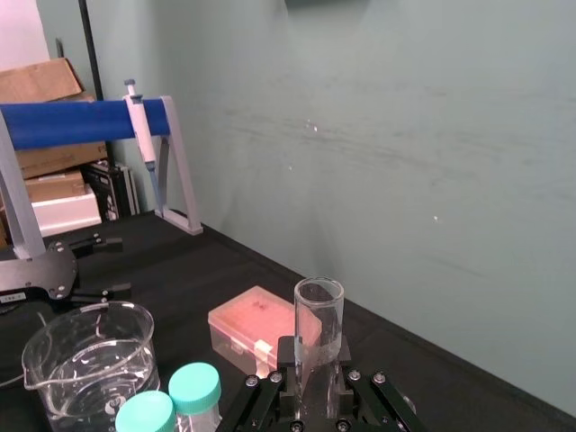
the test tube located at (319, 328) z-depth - 140 millimetres
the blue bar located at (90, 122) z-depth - 598 millimetres
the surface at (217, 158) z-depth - 1185 millimetres
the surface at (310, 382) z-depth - 145 millimetres
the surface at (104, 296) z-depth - 377 millimetres
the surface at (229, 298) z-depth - 539 millimetres
